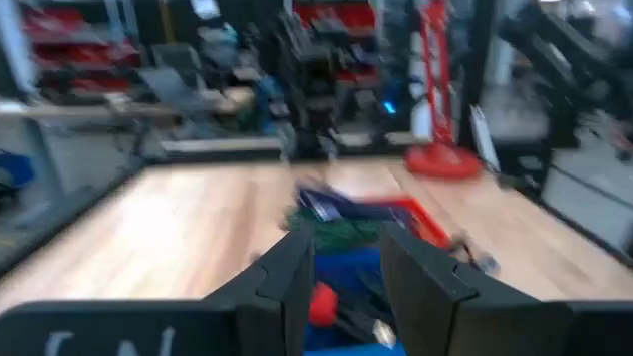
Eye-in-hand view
**Determine whether pixel [102, 175] is positioned farther from the camera than pixel [135, 75]. Format: JSON**
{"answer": true}

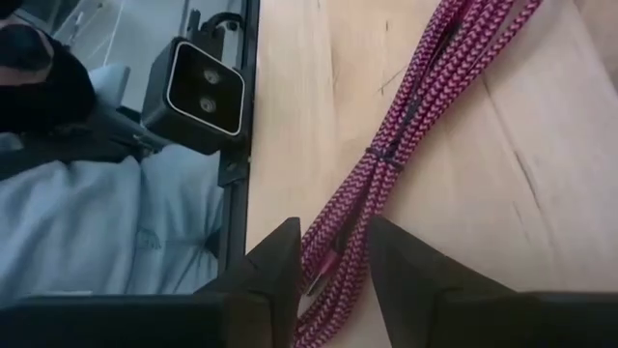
**Determine whether pixel [320, 194] is positioned farther from the camera than pixel [515, 265]. Format: JSON**
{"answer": true}

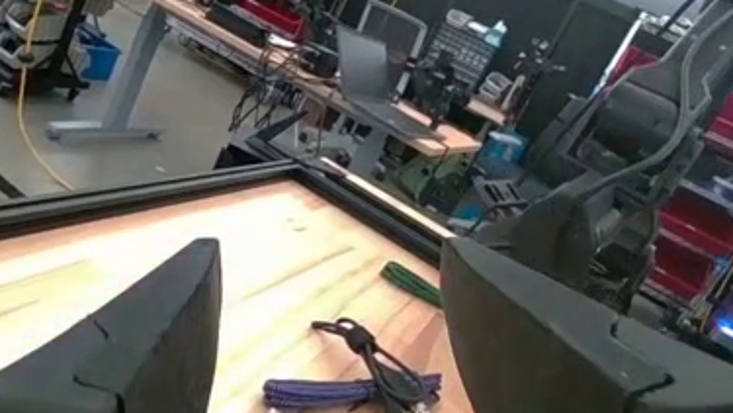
**Determine whether pixel [724, 47] is positioned farther from the camera than pixel [546, 339]. Format: JSON**
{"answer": true}

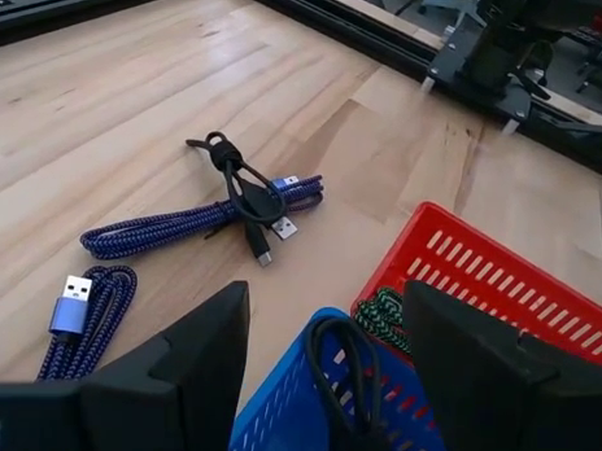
**Determine whether pixel [449, 180] is positioned farther from the camera than pixel [385, 25]. Format: JSON**
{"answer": false}

